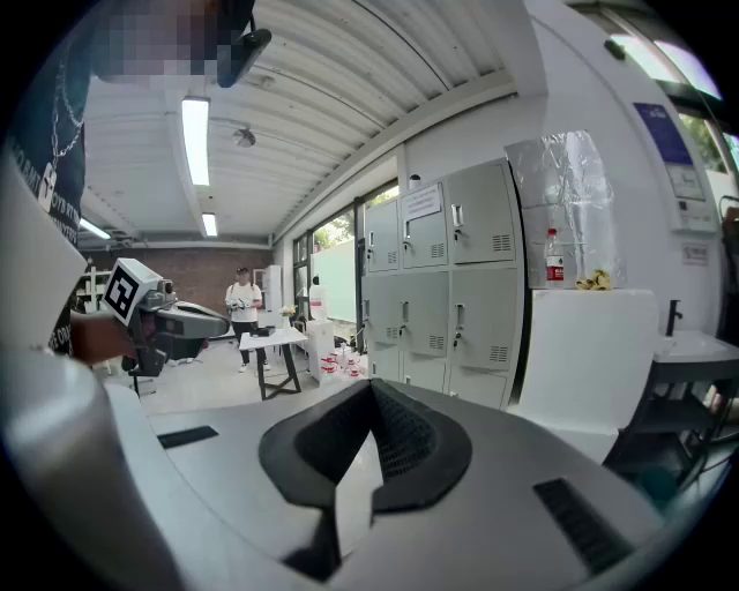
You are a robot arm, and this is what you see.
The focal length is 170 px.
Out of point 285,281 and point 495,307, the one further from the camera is point 285,281.
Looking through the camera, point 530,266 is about 0.57 metres away.
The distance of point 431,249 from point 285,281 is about 4.12 metres.
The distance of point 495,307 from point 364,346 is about 1.94 metres.
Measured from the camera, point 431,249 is 0.83 metres away.
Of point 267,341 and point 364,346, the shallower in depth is point 267,341.
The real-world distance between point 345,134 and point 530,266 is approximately 2.07 metres.
